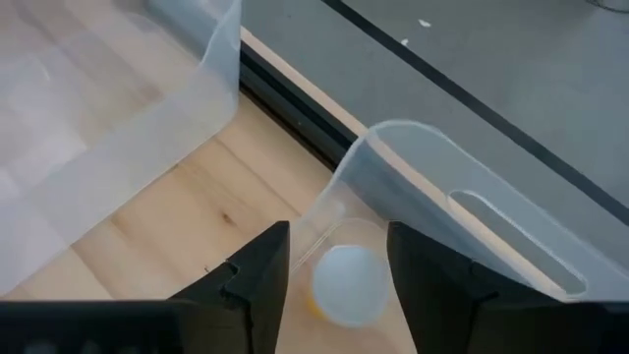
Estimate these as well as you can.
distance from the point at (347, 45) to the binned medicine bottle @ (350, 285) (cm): 137.8
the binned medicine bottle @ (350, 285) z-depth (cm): 14.6
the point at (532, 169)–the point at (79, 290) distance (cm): 142.4
